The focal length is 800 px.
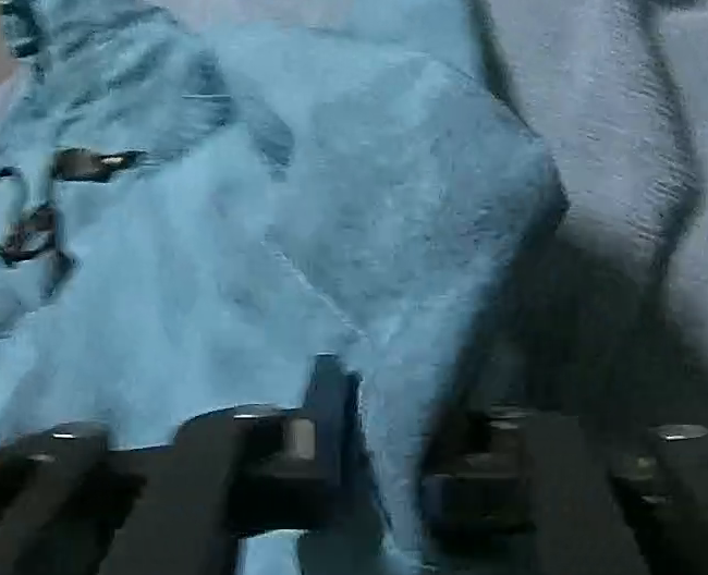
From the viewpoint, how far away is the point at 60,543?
0.244ft

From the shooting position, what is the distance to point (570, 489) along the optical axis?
0.082 meters

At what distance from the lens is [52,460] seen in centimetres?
8.7

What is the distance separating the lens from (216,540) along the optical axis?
74mm

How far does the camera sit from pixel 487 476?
9.9 centimetres

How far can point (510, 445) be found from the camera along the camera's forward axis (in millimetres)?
102

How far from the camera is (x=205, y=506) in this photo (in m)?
0.080
